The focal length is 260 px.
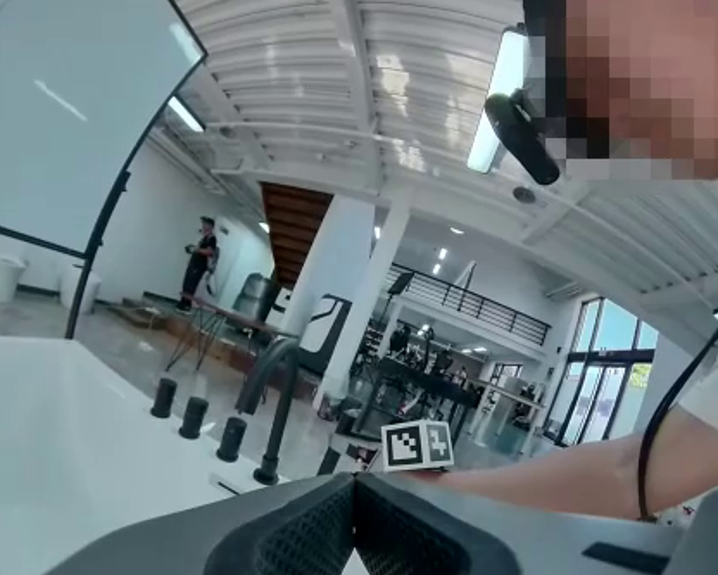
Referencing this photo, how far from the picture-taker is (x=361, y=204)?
146.41 inches

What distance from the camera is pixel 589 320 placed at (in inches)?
230.45

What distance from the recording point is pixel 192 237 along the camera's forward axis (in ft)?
14.282

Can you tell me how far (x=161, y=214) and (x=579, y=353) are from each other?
9816mm

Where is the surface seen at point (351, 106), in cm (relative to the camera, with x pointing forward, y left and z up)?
(237.3, 6.3, 177.0)

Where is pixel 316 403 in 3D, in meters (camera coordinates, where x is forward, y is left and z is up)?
(2.651, 0.472, -1.272)

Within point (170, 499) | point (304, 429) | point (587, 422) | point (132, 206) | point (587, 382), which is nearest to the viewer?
point (170, 499)

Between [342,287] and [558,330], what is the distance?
6009 mm

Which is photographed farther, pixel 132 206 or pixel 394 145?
pixel 132 206

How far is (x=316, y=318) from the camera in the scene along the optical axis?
3446 millimetres

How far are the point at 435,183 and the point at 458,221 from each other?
51.8 centimetres

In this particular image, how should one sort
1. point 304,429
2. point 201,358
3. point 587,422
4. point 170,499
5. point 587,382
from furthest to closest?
1. point 587,382
2. point 587,422
3. point 201,358
4. point 304,429
5. point 170,499

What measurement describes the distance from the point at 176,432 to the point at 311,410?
7.859ft

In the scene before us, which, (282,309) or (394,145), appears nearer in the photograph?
(394,145)

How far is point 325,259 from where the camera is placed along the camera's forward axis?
11.668 ft

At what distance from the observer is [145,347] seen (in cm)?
228.2

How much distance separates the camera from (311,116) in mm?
2660

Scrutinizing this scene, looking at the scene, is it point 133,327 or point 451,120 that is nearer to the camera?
point 451,120

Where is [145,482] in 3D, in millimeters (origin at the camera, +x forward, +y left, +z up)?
(263, 344, -292)

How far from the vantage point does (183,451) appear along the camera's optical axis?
0.381 meters

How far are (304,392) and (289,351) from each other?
2700 mm

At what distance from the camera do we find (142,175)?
3217 millimetres

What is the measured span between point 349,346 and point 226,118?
312.0 cm
